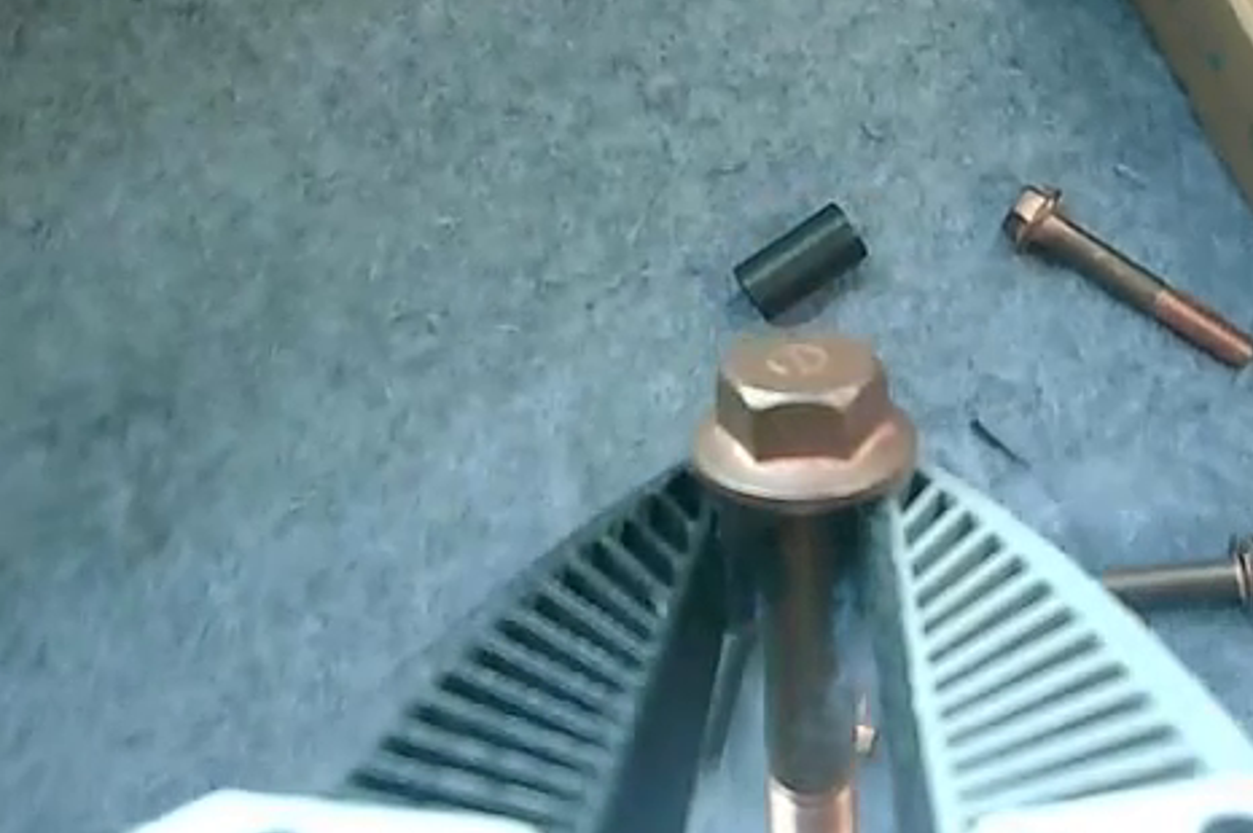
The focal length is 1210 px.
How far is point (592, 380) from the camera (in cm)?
33.8
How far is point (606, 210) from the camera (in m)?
0.350
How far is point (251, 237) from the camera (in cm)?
35.6
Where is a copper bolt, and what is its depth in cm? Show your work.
Location: (1036, 221)
Edge pixels: (1015, 201), (1234, 366)
Size in the image = sqrt((1234 - 1015)^2 + (366 - 201)^2) = 274 px
True size ≈ 7.3 cm
Depth = focal length * true size / size in the image = 1210 * 7.3 / 274 = 32.2 cm
